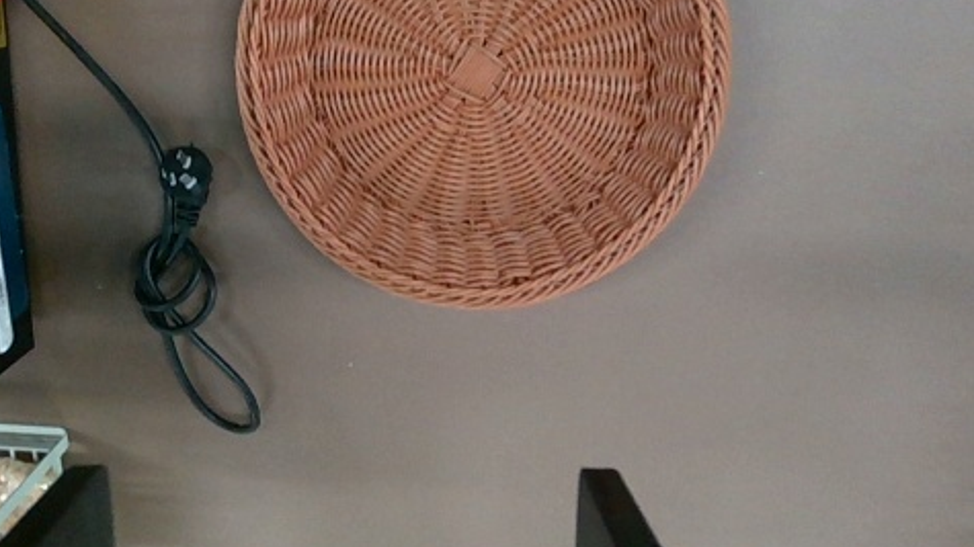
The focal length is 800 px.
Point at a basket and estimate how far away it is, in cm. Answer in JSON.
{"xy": [482, 52], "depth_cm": 50.2}
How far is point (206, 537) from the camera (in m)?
0.657
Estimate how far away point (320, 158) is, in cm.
52.9
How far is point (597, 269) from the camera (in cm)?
49.7
